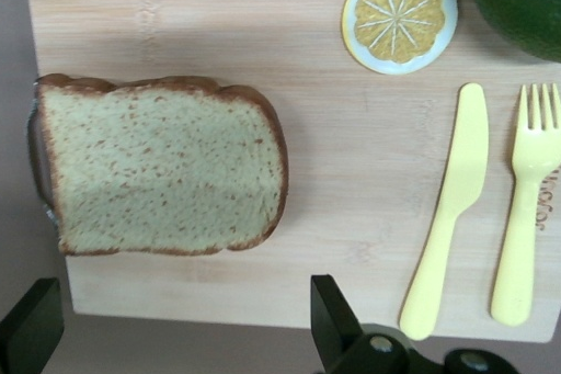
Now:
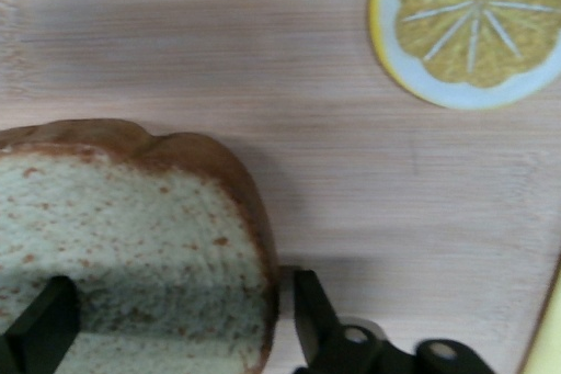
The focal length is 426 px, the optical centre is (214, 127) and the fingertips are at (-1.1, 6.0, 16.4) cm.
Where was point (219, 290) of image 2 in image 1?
[255, 171]
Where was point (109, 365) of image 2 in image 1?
[188, 221]
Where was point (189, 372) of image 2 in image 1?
[235, 224]
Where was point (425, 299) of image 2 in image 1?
[373, 189]
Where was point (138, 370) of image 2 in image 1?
[205, 223]
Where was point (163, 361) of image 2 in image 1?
[221, 217]
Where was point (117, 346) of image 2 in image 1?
[194, 208]
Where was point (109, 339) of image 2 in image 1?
[189, 204]
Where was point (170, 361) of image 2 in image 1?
[225, 217]
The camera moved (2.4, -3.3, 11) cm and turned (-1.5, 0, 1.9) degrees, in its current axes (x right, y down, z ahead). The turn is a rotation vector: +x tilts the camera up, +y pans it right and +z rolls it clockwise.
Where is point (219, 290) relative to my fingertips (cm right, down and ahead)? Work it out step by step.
In image 1: (255, 171)
Lens distortion: small
Corrected for the turn = (255, 171) rotated by (1.5, 0, -1.9) degrees = (256, 158)
Shift in y = 158 - 290 = -132 px
Pixels from centre = 158 - 127 = 31 px
Depth = (focal length × move down - pixels from centre × move ahead) / shift = (426 × (-3.3) - 31 × 11) / (-132) = (-1405.8 - 341) / (-132) = -1746.8 / (-132) = 13.2 cm
Right of the camera = (x - centre x) × depth / focal length = (219 - 214) × 13.2 / 426 = 0.2 cm
Down from the camera = (y - centre y) × depth / focal length = (290 - 127) × 13.2 / 426 = 5.1 cm
From the fingertips = (right, down, depth) - fingertips = (0.2, 5.1, 13.2) - (-1.1, 6.0, 16.4) = (1.3, -0.9, -3.2) cm
Between the fingers? maybe
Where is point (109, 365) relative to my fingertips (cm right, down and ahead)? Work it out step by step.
In image 1: (188, 221)
Lens distortion: small
Corrected for the turn = (188, 221) rotated by (1.5, 0, -1.9) degrees = (191, 210)
Shift in y = 210 - 365 = -155 px
Pixels from centre = 210 - 127 = 83 px
Depth = (focal length × move down - pixels from centre × move ahead) / shift = (426 × (-3.3) - 83 × 11) / (-155) = (-1405.8 - 913) / (-155) = -2318.8 / (-155) = 15.0 cm
Right of the camera ≈ -3.8 cm
Down from the camera ≈ 8.5 cm
From the fingertips = (right, down, depth) - fingertips = (-3.8, 8.5, 15.0) - (-1.1, 6.0, 16.4) = (-2.7, 2.5, -1.4) cm
Between the fingers? no
